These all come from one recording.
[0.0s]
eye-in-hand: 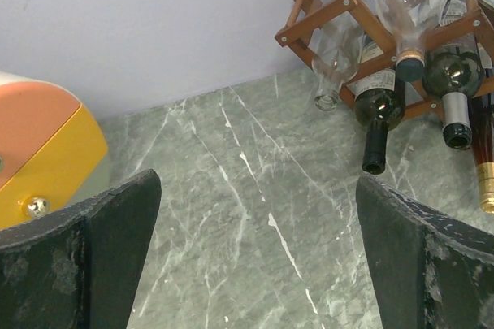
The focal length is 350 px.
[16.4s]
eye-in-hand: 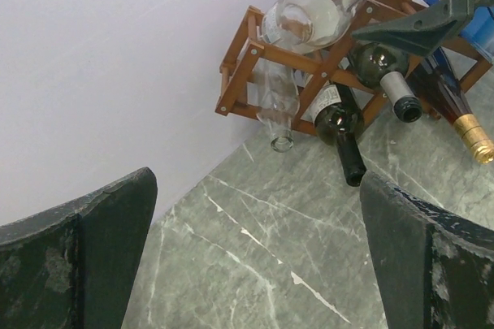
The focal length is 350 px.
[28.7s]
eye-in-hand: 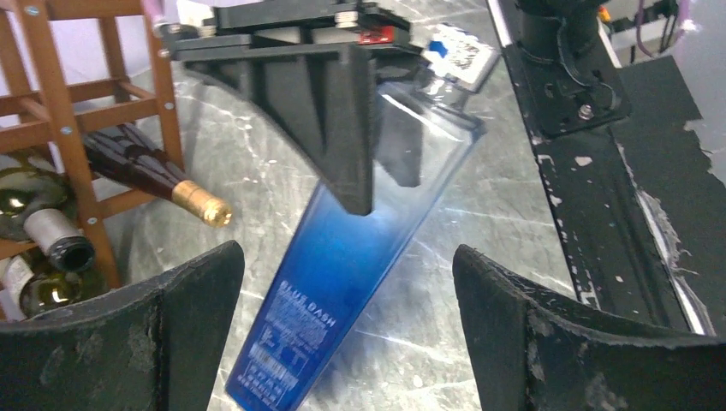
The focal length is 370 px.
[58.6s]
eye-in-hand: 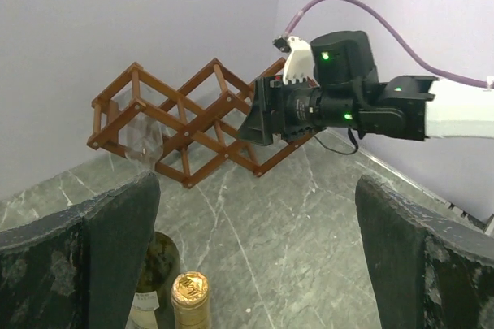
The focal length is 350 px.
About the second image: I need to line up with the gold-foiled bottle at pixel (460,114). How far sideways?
Probably 25.2 cm right.
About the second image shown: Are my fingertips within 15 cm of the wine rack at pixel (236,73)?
no
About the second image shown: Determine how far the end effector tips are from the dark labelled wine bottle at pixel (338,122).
36.9 cm, roughly.
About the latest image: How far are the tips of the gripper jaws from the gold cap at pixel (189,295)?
Close to 16.2 cm.
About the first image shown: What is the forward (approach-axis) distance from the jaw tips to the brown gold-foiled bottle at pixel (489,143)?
The brown gold-foiled bottle at pixel (489,143) is 21.7 cm ahead.
